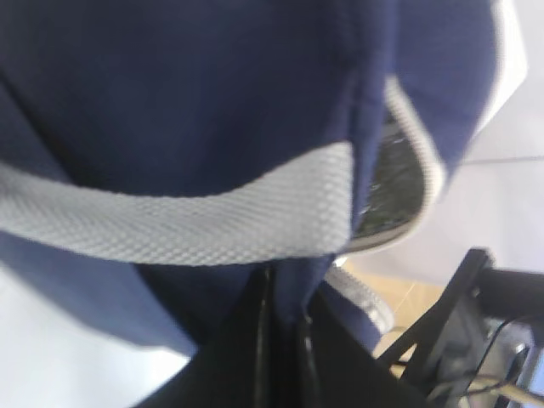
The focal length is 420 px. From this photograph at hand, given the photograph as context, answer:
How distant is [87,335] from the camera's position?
0.246m

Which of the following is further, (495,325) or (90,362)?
(495,325)

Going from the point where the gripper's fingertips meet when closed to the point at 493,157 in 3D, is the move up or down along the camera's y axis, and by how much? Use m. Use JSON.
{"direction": "up", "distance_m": 0.092}

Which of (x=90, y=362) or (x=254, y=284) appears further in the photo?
(x=90, y=362)

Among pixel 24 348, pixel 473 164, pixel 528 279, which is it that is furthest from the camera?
pixel 473 164

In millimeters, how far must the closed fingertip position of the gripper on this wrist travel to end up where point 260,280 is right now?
18

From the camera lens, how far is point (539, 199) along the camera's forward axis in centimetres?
76.5

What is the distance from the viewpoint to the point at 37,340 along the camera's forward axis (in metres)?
0.229

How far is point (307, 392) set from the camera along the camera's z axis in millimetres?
65

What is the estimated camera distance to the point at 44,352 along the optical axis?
9.10 inches

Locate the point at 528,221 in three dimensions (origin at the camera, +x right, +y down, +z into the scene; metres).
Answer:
(0.486, 0.060, 0.801)

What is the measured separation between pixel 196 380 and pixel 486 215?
92.1 centimetres

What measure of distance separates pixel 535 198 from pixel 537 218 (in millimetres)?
43

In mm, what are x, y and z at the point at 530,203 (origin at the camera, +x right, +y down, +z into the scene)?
(479, 26, 781)

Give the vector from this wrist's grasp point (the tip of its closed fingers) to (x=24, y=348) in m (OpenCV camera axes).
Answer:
(-0.134, 0.053, 0.104)

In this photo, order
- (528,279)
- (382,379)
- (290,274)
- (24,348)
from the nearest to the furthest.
(382,379), (290,274), (24,348), (528,279)

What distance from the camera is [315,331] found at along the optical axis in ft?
0.275

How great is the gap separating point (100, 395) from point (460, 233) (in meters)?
0.873

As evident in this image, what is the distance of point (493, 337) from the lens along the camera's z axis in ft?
1.911

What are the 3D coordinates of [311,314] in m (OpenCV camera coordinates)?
(0.009, 0.027, 0.091)

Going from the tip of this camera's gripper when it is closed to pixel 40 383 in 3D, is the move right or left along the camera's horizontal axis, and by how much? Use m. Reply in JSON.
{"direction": "left", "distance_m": 0.128}

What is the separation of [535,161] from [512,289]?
1.034 ft

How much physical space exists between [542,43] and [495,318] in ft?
1.412

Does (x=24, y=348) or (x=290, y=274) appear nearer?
(x=290, y=274)

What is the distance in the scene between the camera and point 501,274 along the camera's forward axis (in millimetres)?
556

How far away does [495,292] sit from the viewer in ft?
1.807
